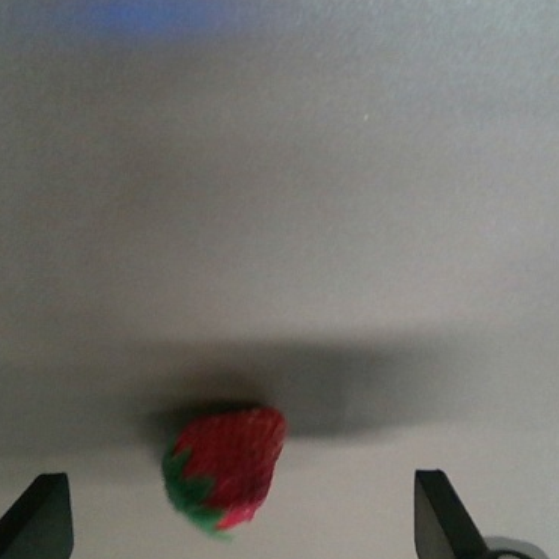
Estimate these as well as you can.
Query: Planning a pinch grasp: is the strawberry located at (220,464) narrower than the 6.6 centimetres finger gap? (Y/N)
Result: Y
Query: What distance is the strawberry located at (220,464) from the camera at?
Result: 149 millimetres or so.
